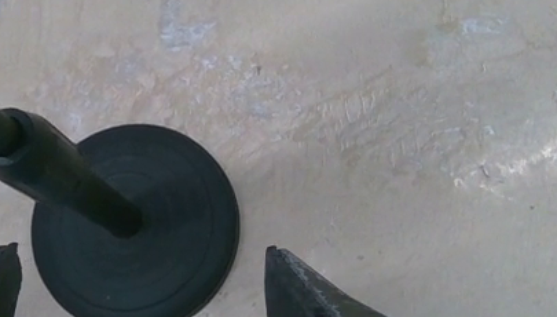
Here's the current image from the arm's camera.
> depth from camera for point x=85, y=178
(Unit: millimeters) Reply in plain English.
Point x=85, y=178 lies at roughly 206 mm from the camera.
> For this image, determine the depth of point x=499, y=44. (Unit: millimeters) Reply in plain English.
Seen from the camera, point x=499, y=44 lies at a depth of 331 mm.
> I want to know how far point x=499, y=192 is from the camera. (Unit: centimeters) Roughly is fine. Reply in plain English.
Seen from the camera, point x=499, y=192 lies at a depth of 31 cm.
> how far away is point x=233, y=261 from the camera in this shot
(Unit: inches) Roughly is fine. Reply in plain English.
Relative to the camera, point x=233, y=261 sits at a depth of 12 in.
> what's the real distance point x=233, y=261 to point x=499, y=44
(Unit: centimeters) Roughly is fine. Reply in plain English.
The straight-line distance between point x=233, y=261 and point x=499, y=44 is 18 cm.
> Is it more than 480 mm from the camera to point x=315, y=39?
No.
